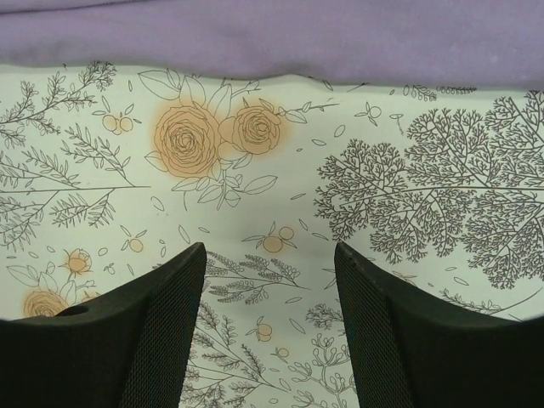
the lavender fabric seen at (469, 42) separation from fingertips ... 14 centimeters
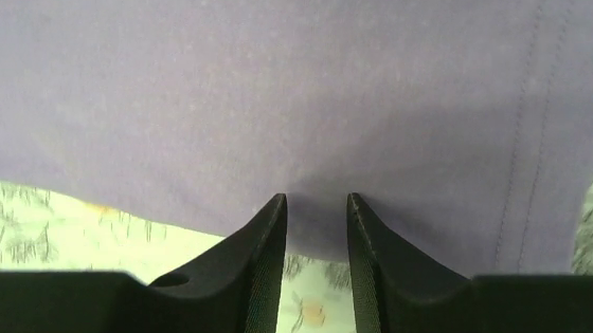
the fabric seen at (196, 55) separation from fingertips ... 7 centimeters
